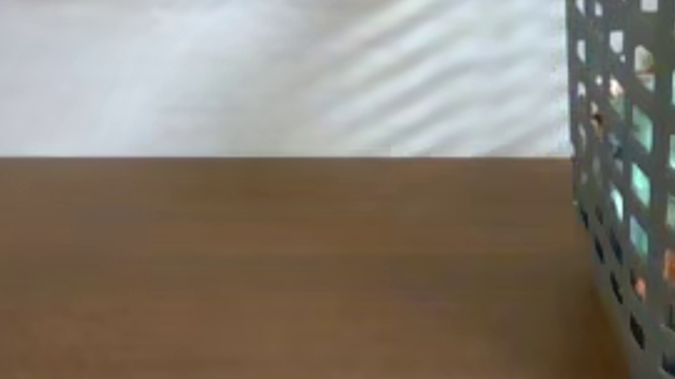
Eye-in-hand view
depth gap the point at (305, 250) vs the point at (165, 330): 0.068 meters.
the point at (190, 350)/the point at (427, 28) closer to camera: The point at (190, 350).
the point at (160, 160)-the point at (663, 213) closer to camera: The point at (663, 213).
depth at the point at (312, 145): 0.637 meters.
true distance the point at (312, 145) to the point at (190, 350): 0.248 meters.
